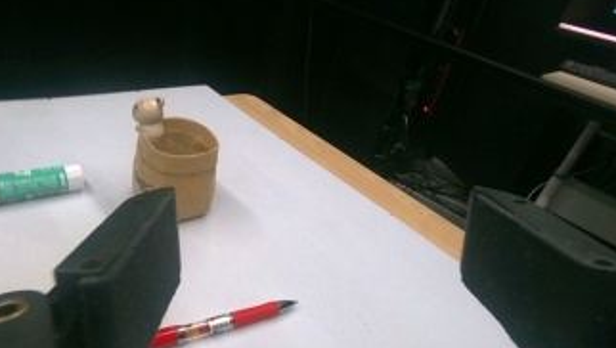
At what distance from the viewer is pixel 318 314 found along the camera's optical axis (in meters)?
0.34

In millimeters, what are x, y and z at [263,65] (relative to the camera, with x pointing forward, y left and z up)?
(1609, 176, 416)

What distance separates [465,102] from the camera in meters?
2.01

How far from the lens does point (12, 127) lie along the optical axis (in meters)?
0.45

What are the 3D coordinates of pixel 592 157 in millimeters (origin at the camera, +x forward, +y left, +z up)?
(1671, -1084, 60)

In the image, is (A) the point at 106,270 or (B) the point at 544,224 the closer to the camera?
(A) the point at 106,270

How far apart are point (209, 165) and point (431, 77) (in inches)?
75.62

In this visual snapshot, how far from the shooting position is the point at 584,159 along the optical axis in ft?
5.21

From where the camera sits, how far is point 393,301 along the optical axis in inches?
14.73

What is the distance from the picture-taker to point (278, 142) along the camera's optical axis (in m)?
0.59

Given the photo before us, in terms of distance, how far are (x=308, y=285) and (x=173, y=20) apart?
1.19 meters

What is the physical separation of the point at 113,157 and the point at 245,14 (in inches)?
45.72

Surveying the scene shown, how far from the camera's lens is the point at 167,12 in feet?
4.21

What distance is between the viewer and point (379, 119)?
1690 millimetres

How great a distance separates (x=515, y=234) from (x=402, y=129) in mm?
1988

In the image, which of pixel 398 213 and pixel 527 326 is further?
pixel 398 213

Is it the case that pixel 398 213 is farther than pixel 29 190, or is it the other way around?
pixel 398 213
